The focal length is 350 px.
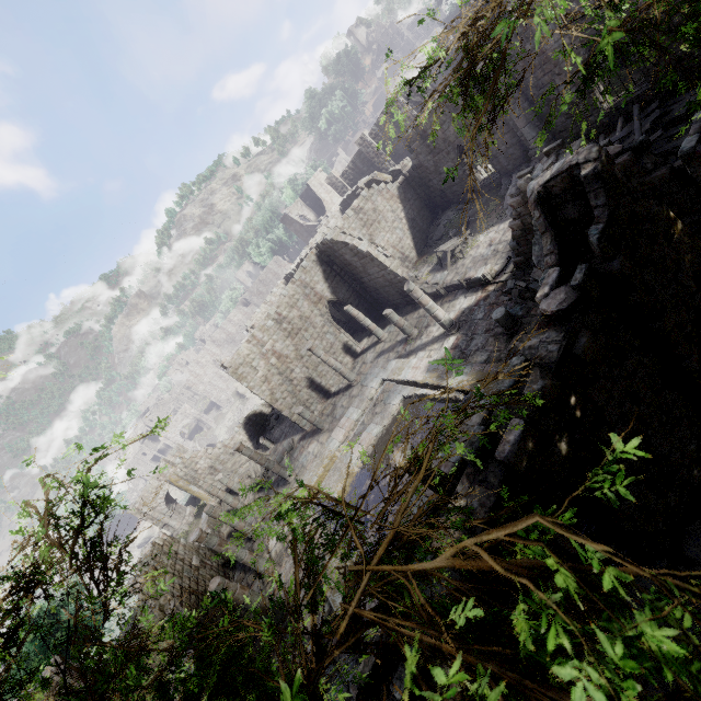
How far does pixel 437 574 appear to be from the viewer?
3.80 feet

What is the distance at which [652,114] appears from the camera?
13.9 metres

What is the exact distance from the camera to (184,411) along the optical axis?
217 ft

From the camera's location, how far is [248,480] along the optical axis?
2548cm

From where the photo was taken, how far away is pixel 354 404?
778 inches

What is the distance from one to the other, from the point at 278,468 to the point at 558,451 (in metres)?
17.5

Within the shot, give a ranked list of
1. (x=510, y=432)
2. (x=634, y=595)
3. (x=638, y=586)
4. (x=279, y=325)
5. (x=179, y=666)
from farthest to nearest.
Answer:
(x=279, y=325)
(x=634, y=595)
(x=510, y=432)
(x=179, y=666)
(x=638, y=586)

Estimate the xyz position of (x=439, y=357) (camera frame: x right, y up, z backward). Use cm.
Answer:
(417, -33, -1639)

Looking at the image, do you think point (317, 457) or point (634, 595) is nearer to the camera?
point (634, 595)

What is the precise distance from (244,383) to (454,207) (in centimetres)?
1967

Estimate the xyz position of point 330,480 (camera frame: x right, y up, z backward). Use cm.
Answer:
(-103, -661, -1786)

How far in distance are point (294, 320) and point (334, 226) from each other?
7387 mm

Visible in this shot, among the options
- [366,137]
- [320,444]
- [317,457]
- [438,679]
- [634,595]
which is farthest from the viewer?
[366,137]

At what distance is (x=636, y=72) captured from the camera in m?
17.8

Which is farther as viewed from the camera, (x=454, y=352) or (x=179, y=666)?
(x=454, y=352)

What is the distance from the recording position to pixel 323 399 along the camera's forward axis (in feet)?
80.4

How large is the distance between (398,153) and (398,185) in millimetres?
9289

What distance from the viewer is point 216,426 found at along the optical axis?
6600cm

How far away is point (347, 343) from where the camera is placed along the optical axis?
82.8ft

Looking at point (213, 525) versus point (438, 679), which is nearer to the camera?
point (438, 679)

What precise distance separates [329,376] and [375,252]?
29.7ft

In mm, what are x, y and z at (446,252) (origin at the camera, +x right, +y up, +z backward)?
(6486, 6634, -23719)

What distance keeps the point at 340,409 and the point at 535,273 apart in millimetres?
13142
